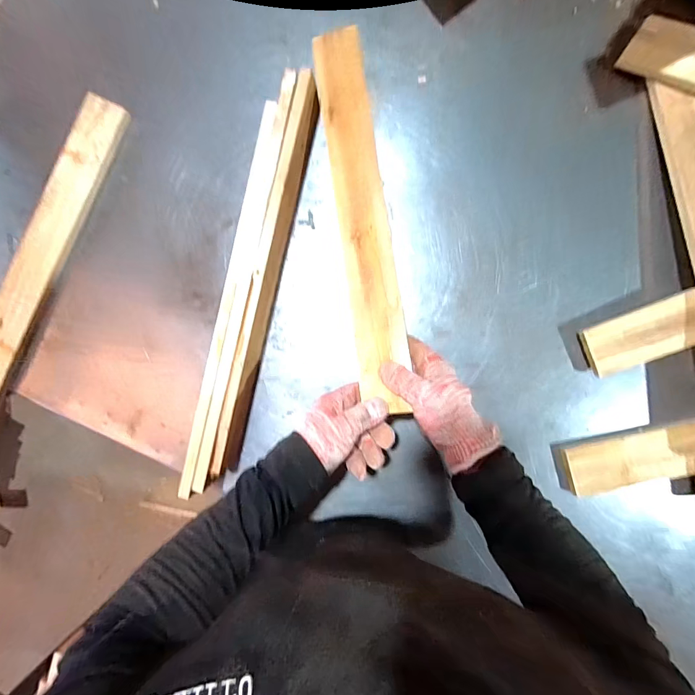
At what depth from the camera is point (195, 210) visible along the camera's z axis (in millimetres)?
507

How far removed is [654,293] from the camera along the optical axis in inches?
18.46

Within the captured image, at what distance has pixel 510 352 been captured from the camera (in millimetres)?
481

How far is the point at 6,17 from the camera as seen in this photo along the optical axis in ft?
1.716

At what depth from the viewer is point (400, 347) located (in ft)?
1.319

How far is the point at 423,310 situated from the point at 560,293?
6.94 inches

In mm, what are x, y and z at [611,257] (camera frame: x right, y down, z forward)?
(339, -116, 477)

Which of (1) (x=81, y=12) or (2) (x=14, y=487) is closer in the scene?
(1) (x=81, y=12)

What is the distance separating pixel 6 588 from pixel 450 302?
2071 mm

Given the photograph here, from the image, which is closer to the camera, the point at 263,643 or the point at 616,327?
the point at 263,643

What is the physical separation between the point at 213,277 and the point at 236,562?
352 mm

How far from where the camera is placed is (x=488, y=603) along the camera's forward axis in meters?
0.206

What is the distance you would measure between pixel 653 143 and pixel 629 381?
0.297 metres

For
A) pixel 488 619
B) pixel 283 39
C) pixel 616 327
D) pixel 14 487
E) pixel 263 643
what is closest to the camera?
pixel 263 643

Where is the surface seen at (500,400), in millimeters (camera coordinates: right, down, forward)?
(198, 68, 480)

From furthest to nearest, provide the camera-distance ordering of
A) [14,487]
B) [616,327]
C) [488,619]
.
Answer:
[14,487]
[616,327]
[488,619]

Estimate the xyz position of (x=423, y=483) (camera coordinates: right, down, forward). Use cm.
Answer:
(10.0, 17.9, 48.8)

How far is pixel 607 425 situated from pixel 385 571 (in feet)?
1.252

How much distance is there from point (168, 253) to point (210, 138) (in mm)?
169

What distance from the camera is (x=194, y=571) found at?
304mm

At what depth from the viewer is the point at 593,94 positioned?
469mm

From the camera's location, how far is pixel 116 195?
1.681ft
